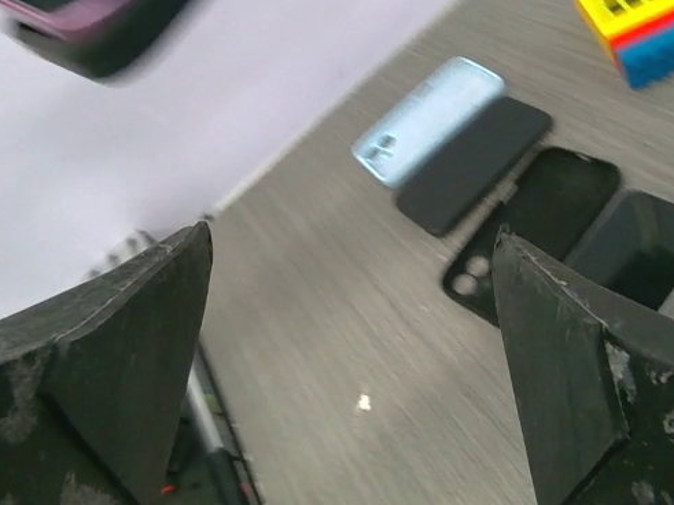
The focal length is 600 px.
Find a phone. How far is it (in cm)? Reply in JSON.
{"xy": [464, 87], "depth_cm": 58.7}
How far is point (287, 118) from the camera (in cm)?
76.2
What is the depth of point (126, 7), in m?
0.113
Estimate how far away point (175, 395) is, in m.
0.123
